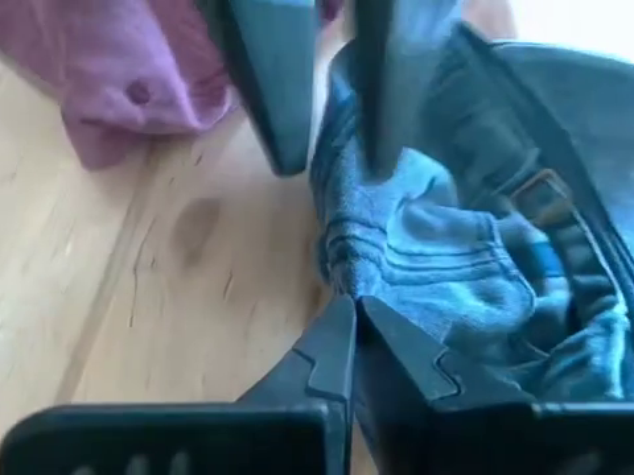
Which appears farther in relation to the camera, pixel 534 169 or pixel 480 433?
pixel 534 169

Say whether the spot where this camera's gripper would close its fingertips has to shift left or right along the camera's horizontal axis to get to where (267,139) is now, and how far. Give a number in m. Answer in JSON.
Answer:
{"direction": "left", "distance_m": 0.025}

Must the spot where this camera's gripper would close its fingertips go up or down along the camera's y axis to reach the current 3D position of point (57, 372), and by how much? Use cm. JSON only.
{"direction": "down", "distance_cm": 2.7}

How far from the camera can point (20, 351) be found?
149 mm

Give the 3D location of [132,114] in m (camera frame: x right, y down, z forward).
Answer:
(-0.074, -0.050, 0.173)

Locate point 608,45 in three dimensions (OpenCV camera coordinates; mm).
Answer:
(178, -117, 258)

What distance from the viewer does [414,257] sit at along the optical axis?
14.8 cm

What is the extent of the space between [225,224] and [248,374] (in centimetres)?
6.1

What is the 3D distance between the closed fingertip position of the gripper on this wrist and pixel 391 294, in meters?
0.04

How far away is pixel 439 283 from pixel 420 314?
14 millimetres

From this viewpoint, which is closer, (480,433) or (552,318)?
(480,433)

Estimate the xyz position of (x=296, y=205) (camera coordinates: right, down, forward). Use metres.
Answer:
(-0.009, -0.014, 0.185)

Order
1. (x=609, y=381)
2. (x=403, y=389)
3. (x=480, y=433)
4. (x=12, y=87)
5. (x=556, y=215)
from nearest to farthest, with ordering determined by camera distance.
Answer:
(x=480, y=433) < (x=403, y=389) < (x=609, y=381) < (x=556, y=215) < (x=12, y=87)

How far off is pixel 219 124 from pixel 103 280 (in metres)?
0.09

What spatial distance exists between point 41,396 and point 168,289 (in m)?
0.05

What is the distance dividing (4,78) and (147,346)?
5.81 inches

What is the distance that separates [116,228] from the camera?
0.17 metres

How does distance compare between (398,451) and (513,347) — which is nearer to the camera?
(398,451)

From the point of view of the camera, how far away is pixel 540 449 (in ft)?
0.12

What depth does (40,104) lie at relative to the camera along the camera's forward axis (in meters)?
0.19

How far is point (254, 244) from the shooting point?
6.89 inches

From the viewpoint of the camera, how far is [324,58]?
223mm

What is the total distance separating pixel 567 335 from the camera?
0.464 ft

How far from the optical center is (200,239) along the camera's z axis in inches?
6.84

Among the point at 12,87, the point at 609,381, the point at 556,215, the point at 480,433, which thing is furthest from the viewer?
the point at 12,87

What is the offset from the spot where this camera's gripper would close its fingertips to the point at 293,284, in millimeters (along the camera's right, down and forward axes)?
(-21, -1, 61)

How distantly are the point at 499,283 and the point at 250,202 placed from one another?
103 mm
